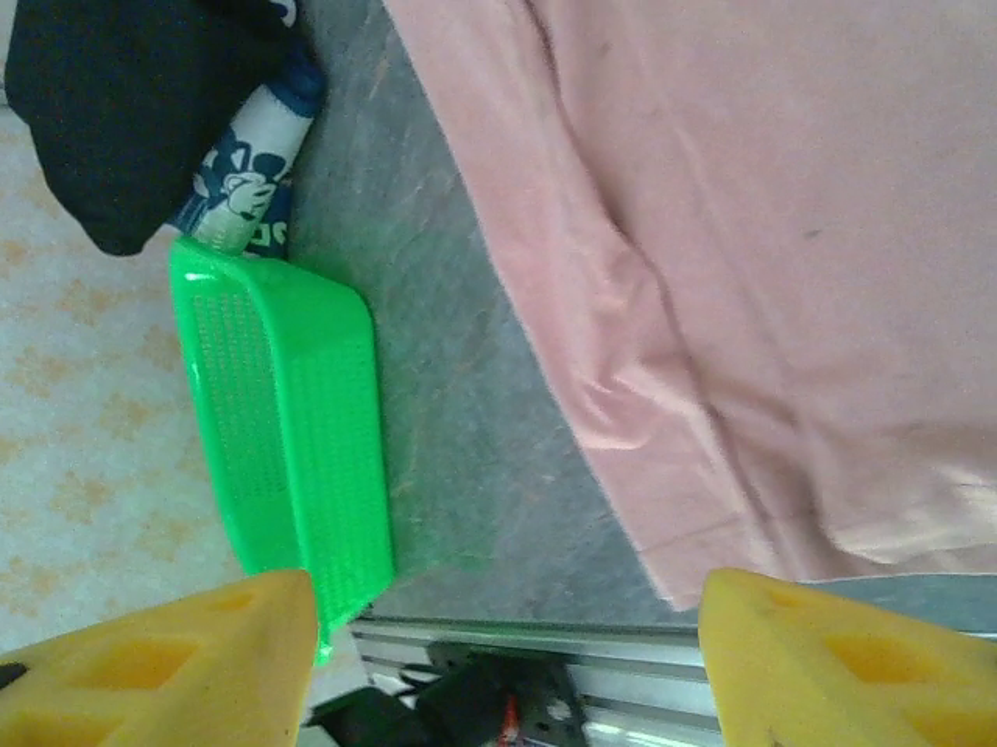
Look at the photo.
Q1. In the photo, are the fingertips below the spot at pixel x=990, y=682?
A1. No.

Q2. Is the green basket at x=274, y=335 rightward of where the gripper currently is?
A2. no

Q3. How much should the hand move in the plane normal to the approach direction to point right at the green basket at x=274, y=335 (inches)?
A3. Shift 6 in to the left and 3 in down.

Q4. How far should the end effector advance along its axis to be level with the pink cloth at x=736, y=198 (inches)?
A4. About 7 in along the axis.

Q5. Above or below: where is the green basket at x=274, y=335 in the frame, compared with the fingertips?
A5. In the frame, the green basket at x=274, y=335 is above the fingertips.

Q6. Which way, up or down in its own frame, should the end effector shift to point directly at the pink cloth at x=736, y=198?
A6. To aim directly at the pink cloth at x=736, y=198, the end effector must shift, in its own frame, up.

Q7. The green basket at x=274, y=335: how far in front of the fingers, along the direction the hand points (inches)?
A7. Still 12 in.

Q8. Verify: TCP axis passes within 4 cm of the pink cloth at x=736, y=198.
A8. no

